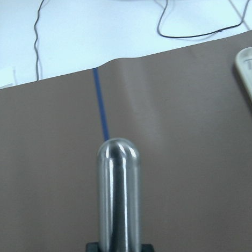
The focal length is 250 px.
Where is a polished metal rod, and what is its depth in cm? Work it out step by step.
Location: (118, 193)
Opposite edges: (98, 195), (140, 194)
Apparent size = √((140 - 98)² + (195 - 194)²) = 42 px
True size ≈ 1.9 cm
Distance = focal length × true size / apparent size = 250 × 1.9 / 42 = 11.3 cm
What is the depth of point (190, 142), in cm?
41.7
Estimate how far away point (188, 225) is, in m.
0.358
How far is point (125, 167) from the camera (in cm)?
11.5
